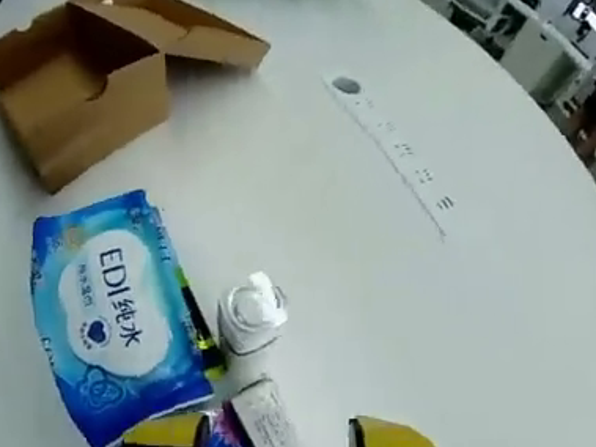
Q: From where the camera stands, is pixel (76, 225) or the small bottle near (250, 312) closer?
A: small bottle near (250, 312)
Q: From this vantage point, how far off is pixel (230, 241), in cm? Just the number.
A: 28.2
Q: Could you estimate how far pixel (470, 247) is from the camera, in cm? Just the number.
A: 34.1
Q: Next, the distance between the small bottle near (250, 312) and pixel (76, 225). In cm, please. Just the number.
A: 17.3
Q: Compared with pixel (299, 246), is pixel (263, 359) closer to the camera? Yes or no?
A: Yes.
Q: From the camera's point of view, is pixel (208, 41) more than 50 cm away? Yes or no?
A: No.
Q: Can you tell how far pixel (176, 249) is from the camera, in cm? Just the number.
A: 26.7
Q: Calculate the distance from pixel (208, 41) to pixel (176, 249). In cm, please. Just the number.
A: 21.1
